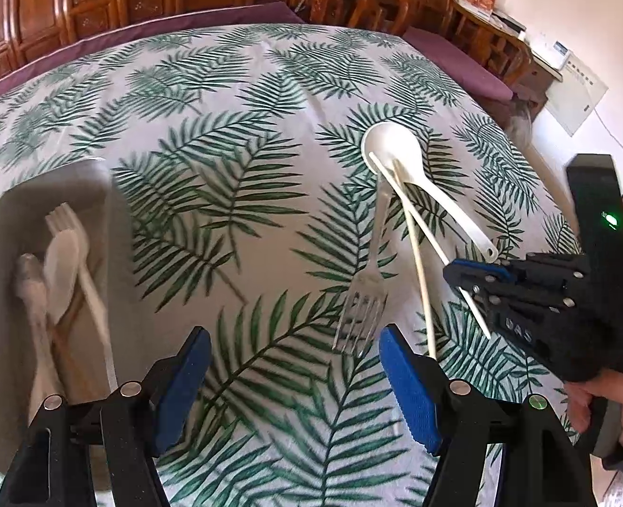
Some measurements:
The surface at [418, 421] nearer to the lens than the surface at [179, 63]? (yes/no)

Yes.

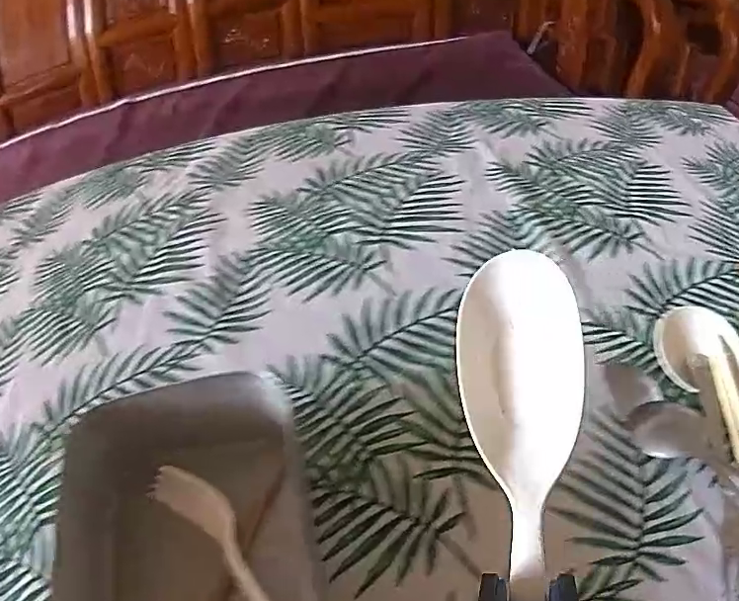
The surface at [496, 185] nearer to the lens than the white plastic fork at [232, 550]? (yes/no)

No.

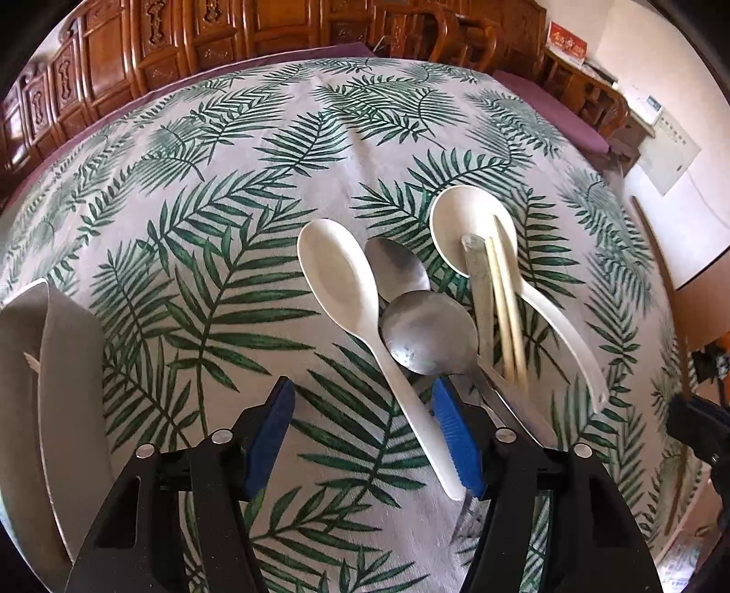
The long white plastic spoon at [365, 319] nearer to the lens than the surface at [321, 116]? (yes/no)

Yes.

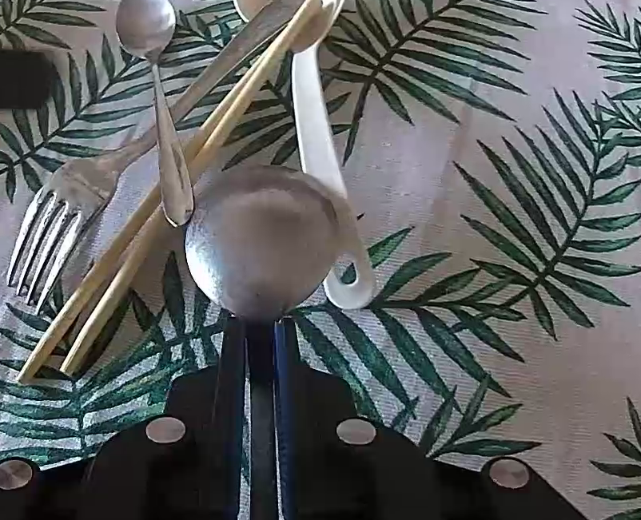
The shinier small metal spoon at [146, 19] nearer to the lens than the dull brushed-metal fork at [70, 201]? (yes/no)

No.

